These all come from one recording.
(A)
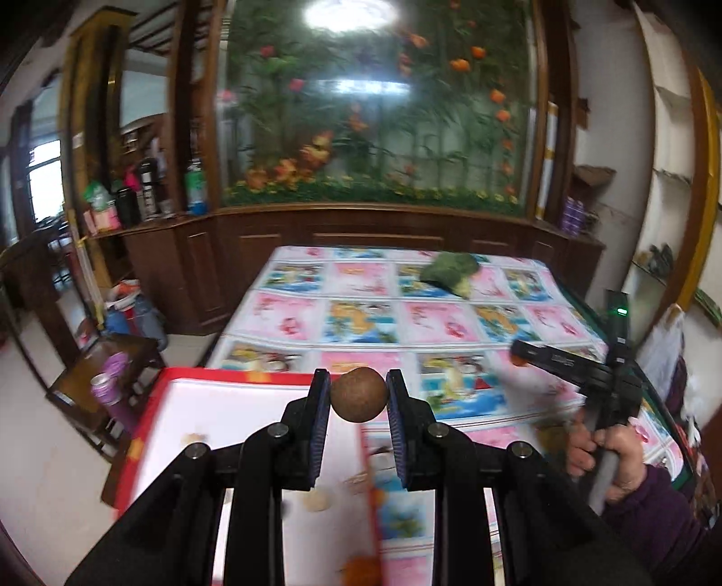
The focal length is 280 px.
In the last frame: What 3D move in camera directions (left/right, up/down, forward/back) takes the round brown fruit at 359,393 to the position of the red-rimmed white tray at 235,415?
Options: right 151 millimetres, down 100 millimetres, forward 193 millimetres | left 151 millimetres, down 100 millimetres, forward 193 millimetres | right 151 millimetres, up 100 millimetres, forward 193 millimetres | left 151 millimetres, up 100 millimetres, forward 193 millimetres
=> left 151 millimetres, down 100 millimetres, forward 193 millimetres
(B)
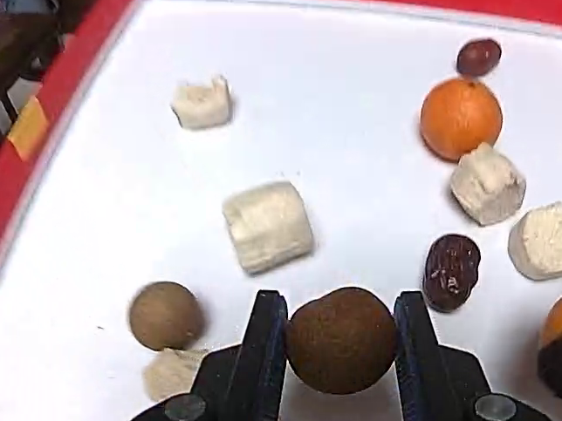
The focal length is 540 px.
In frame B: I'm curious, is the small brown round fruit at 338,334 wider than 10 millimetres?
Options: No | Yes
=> Yes
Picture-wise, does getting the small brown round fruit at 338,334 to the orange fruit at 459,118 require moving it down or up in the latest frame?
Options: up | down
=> up
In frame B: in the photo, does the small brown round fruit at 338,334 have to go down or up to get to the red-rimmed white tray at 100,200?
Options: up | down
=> up
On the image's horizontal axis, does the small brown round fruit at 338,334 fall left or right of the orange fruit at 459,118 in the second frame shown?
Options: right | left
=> left
